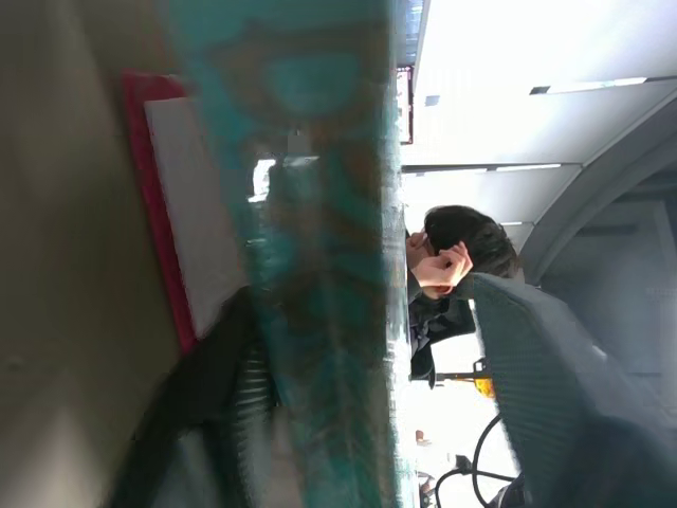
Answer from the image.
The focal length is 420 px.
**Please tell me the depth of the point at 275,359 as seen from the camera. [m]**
0.075m

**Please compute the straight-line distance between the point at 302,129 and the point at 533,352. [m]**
0.055m

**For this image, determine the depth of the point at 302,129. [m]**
0.063m

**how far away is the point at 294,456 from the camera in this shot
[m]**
0.088m

